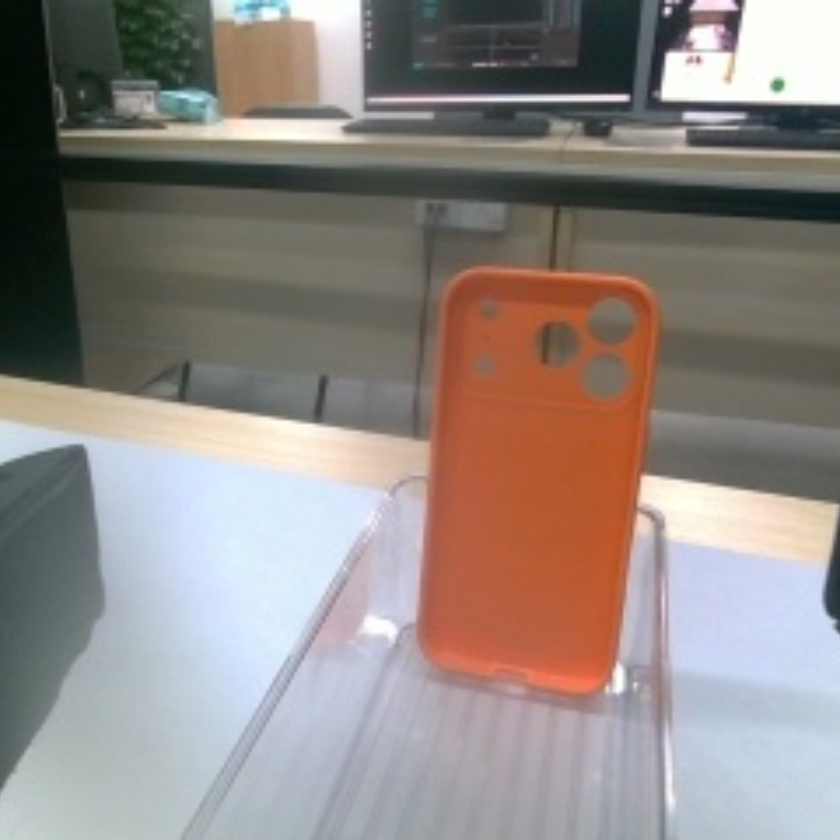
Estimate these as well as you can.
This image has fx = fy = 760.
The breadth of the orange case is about 2.9 in.
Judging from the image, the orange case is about 6.0 in long.
